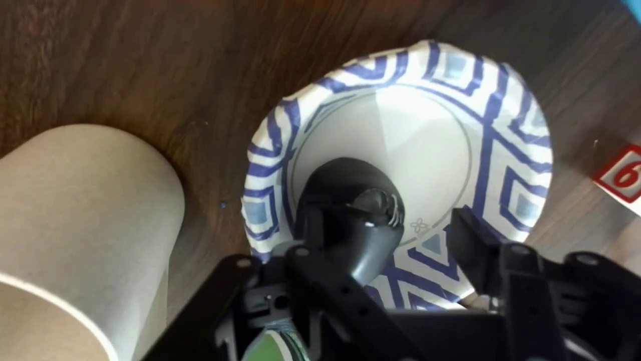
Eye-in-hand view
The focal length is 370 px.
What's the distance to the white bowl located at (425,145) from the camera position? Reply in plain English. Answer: The white bowl located at (425,145) appears at a camera distance of 190 millimeters.
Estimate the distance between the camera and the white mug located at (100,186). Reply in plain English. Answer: The picture puts the white mug located at (100,186) at a depth of 137 millimeters.
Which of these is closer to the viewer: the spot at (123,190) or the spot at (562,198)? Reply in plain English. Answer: Of the spot at (123,190) and the spot at (562,198), the lower depth value goes to the spot at (123,190).
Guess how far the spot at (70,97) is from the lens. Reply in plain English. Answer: From where the picture was taken, the spot at (70,97) is about 169 millimeters away.
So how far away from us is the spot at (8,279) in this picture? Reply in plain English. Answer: From the look of it, the spot at (8,279) is 92 millimeters from the camera.
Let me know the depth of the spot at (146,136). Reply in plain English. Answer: The spot at (146,136) is at a depth of 182 millimeters.
